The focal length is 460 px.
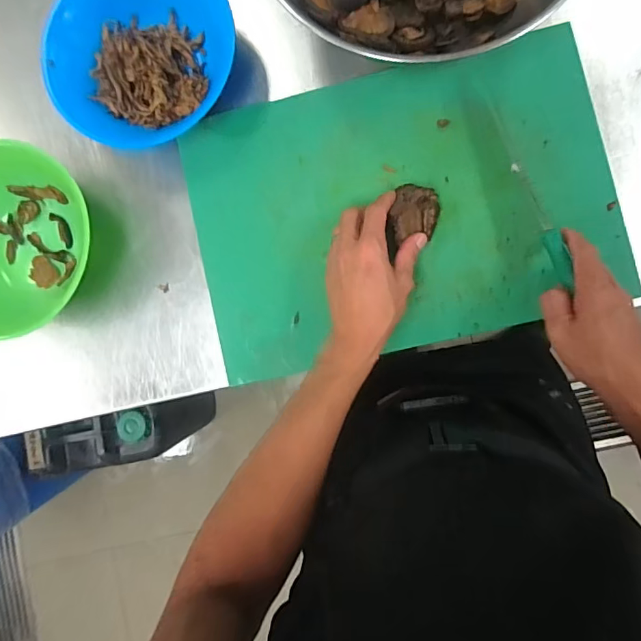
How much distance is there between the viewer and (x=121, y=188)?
1.872ft

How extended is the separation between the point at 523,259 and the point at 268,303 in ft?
0.932

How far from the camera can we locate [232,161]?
0.532 metres

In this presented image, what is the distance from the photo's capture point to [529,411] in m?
0.521

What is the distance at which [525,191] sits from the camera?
1.562ft

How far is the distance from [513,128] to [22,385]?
0.667 m

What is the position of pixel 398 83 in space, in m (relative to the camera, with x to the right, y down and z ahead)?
(0.088, -0.266, 0.496)

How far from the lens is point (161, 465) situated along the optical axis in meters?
1.472

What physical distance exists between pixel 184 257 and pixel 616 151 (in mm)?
509

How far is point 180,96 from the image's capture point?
1.673ft

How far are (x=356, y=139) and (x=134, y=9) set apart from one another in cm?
30.6

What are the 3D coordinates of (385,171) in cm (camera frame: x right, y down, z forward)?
(7.4, -16.8, 50.8)

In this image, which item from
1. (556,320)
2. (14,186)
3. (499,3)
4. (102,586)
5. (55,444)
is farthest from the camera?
(102,586)

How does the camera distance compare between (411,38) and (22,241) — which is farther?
(22,241)

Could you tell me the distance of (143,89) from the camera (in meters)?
0.510

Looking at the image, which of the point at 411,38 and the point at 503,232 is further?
the point at 503,232

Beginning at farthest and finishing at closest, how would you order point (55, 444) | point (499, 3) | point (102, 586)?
point (102, 586), point (55, 444), point (499, 3)

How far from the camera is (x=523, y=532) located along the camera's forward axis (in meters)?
0.259

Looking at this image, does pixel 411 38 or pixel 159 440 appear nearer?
pixel 411 38

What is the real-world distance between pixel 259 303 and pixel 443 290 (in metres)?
0.207

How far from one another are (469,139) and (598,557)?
0.405 metres

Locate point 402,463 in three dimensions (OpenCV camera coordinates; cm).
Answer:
(6.3, 10.6, 35.9)

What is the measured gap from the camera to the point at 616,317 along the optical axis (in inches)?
15.09
